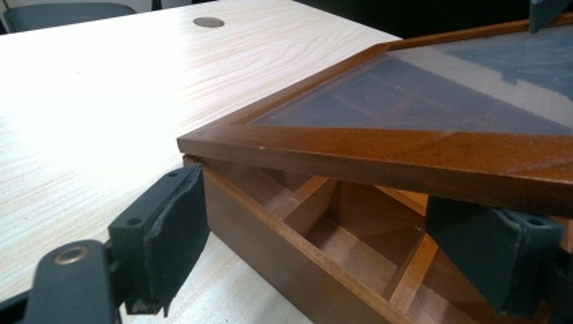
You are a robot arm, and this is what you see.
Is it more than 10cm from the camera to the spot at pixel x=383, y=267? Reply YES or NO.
YES
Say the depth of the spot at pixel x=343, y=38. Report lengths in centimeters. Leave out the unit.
49.6
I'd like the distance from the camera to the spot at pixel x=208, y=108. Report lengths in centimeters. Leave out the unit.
29.5
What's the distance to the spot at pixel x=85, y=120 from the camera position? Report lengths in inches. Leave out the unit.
10.1
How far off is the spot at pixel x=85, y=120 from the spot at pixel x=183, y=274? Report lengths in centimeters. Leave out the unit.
24.1
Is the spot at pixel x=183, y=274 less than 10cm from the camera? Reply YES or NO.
YES
